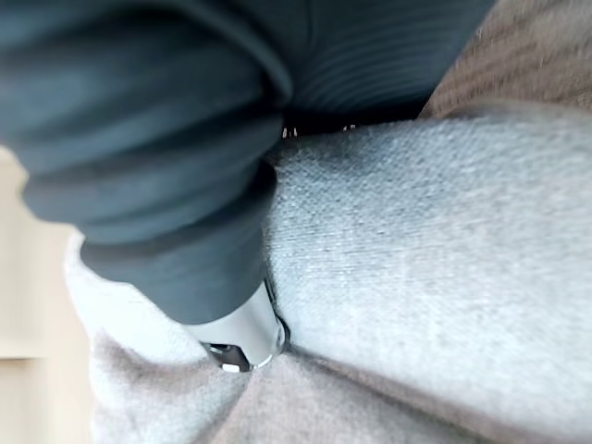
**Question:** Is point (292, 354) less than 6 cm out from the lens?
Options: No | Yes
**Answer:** No

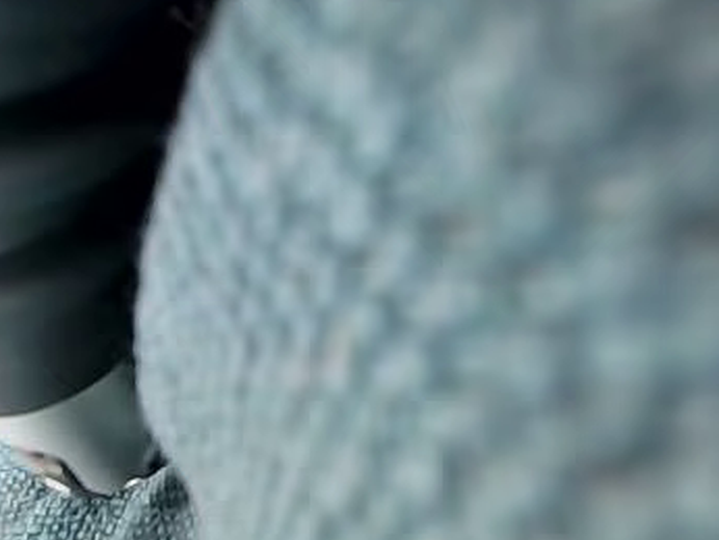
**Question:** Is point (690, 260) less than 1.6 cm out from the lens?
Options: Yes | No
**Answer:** No

